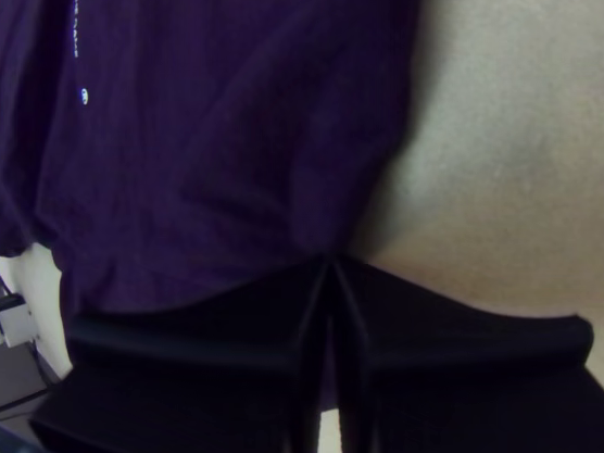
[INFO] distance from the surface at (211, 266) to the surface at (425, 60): 104mm
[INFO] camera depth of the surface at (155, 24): 127mm
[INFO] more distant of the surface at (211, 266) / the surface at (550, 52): the surface at (211, 266)
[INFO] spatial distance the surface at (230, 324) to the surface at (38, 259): 379mm
